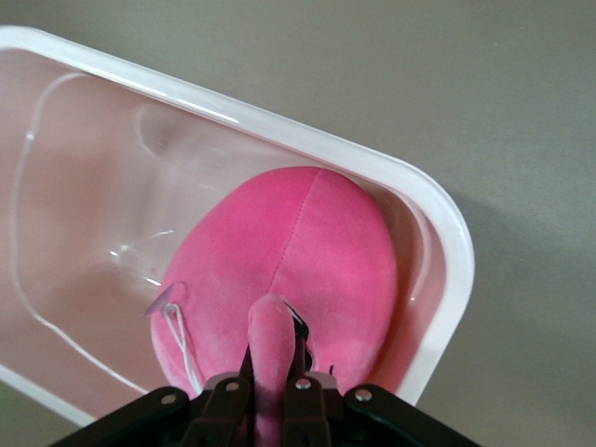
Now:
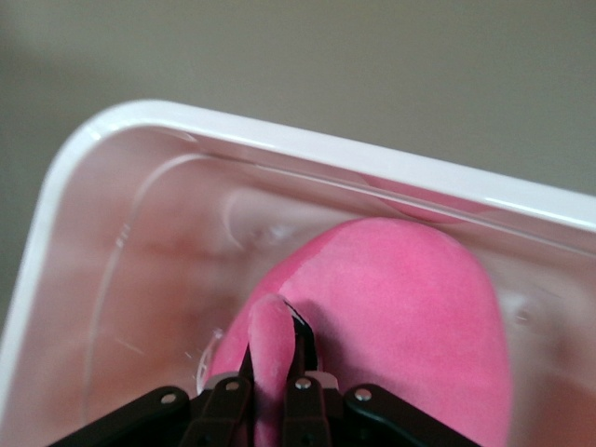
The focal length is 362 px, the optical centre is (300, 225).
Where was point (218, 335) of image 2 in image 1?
[134, 225]
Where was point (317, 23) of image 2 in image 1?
out of view
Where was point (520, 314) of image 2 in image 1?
hidden
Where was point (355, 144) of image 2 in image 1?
[161, 80]
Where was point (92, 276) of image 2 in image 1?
[5, 168]
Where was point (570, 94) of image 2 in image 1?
[422, 37]
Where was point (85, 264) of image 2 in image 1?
out of view
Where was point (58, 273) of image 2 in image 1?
out of view
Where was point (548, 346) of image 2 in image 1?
hidden
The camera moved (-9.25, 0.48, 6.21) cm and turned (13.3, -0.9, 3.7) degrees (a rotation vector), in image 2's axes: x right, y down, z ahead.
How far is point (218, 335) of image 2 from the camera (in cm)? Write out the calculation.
In image 1: (134, 225)
Lens distortion: small
With the camera's turn undone = (134, 225) rotated by (-13.3, 0.9, -3.7) degrees = (139, 321)
Shift in x = 139 - 218 = -79 px
Pixels from centre = 139 - 300 = -161 px
Depth = (focal length · move right - pixels from centre · move ahead) / shift = (362 · (-9.25) - (-161) · 6.21) / (-79) = (-3348.5 - (-999.81)) / (-79) = -2348.69 / (-79) = 29.7 cm
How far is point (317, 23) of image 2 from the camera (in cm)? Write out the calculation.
In image 1: out of view, so can't triangulate
Depth ≈ 28.9 cm
